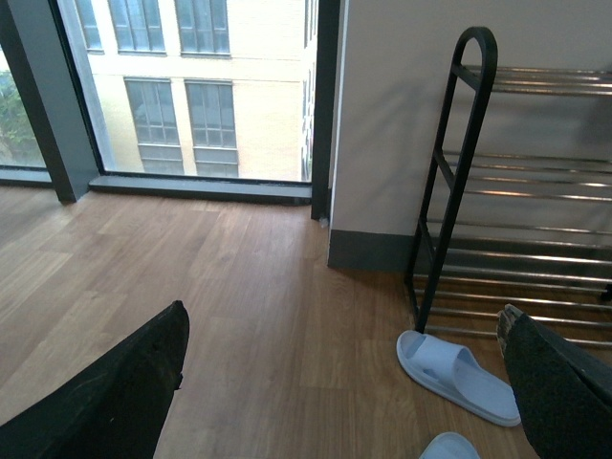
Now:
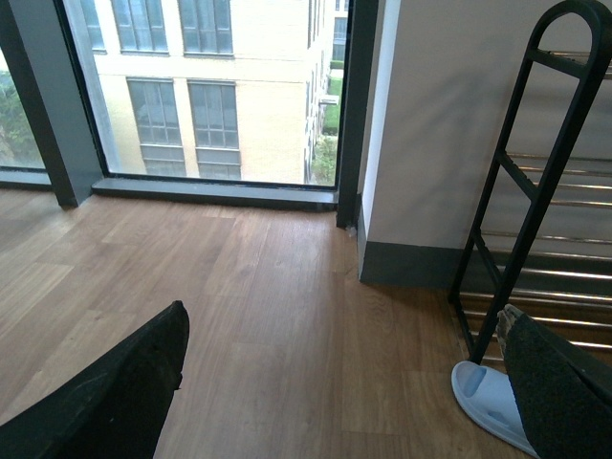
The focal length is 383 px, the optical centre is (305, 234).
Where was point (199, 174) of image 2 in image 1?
[196, 173]
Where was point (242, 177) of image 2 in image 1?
[237, 175]
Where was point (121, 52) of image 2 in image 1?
[119, 52]
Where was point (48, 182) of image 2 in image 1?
[48, 179]
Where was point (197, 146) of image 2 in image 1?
[195, 146]
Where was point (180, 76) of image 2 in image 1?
[177, 75]
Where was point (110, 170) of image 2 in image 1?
[106, 169]
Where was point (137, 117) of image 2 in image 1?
[134, 116]
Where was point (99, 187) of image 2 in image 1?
[96, 184]
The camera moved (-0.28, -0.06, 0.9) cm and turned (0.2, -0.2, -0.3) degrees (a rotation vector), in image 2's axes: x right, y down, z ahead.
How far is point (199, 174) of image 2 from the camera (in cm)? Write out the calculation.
Match in image 1: (196, 173)
Lens distortion: small
With the camera's turn undone = (196, 173) rotated by (-0.2, 0.2, 0.3) degrees = (198, 174)
Parallax in x = 198 - 199 = -1 px, too small to triangulate
Estimated depth ≈ 130.5 cm
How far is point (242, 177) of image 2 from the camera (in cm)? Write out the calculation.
Match in image 1: (237, 175)
Lens distortion: small
With the camera's turn undone = (237, 175) rotated by (-0.2, 0.2, 0.3) degrees = (239, 176)
Parallax in x = 239 - 242 = -3 px, too small to triangulate
Estimated depth ≈ 128.7 cm
